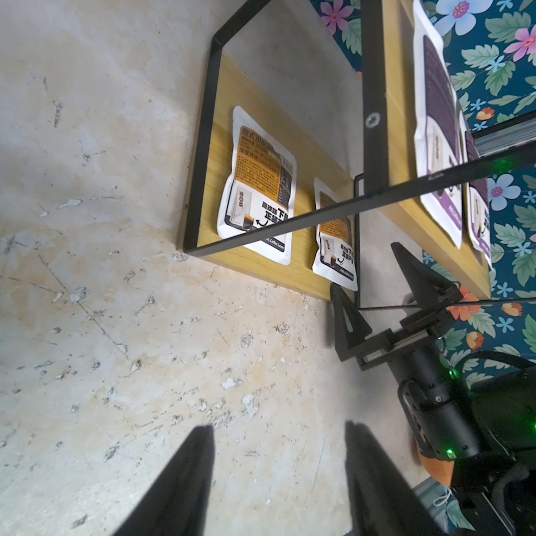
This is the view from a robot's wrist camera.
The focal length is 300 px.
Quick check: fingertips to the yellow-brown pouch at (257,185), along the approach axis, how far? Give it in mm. 237mm
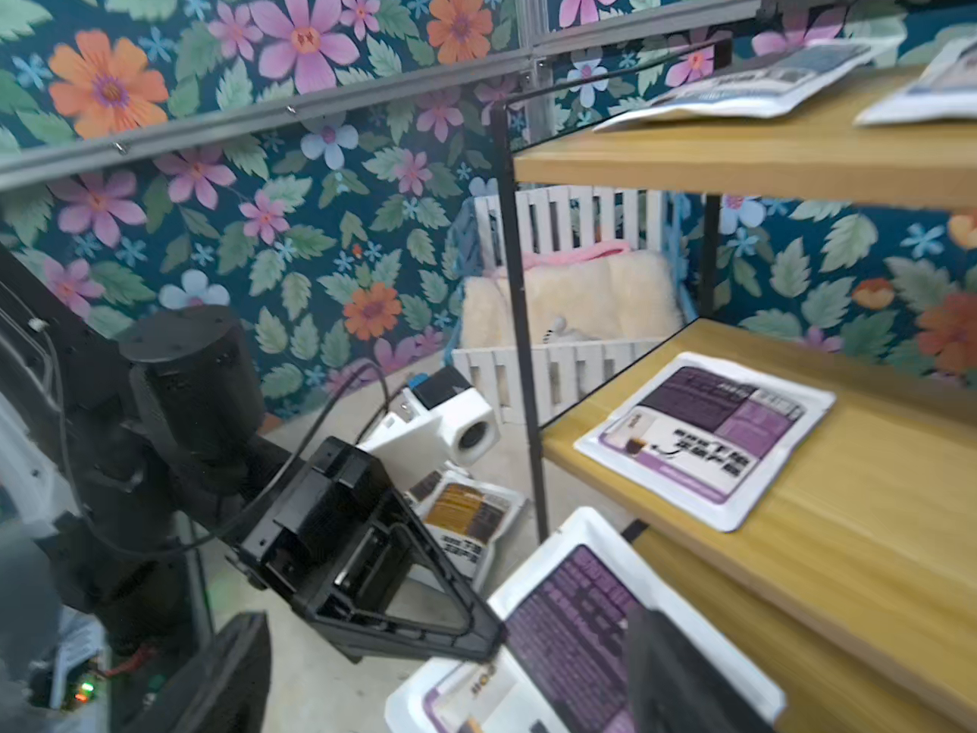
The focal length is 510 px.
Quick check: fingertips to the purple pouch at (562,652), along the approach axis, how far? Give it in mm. 68mm
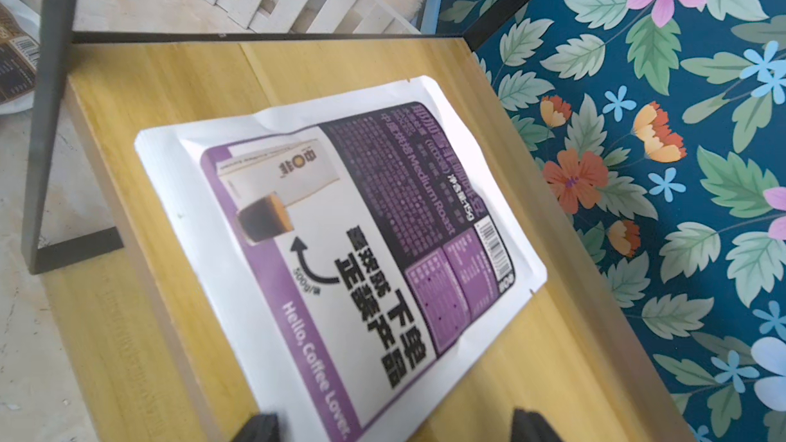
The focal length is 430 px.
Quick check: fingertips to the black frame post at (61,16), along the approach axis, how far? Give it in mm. 35mm
